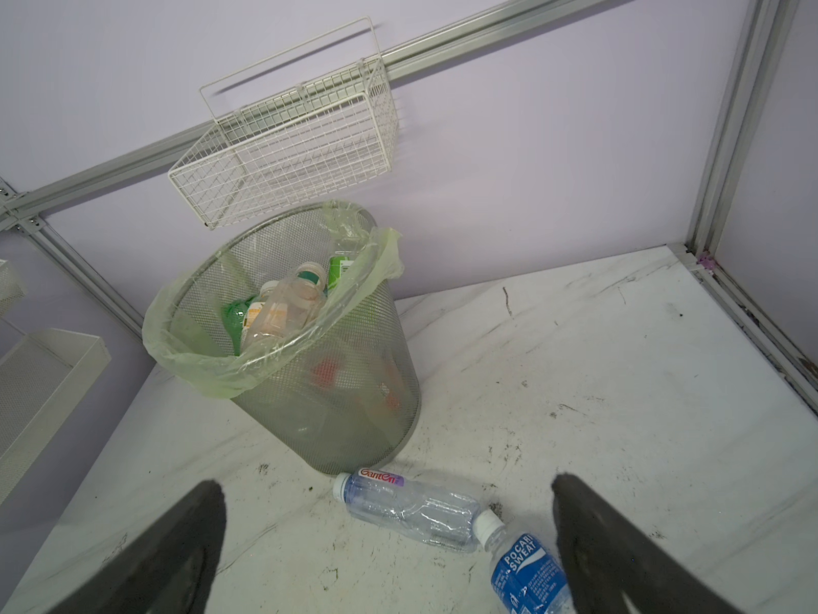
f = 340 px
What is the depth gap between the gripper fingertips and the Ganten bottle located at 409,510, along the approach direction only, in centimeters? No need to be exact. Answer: 19cm
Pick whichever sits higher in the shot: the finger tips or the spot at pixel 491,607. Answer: the finger tips
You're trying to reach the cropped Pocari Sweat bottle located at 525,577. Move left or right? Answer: right
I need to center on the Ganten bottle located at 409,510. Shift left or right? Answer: right
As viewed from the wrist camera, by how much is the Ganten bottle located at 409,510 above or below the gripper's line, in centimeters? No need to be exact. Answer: 30cm down
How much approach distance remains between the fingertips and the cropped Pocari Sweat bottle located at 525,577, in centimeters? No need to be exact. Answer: 11cm
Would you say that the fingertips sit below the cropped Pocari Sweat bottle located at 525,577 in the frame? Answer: no
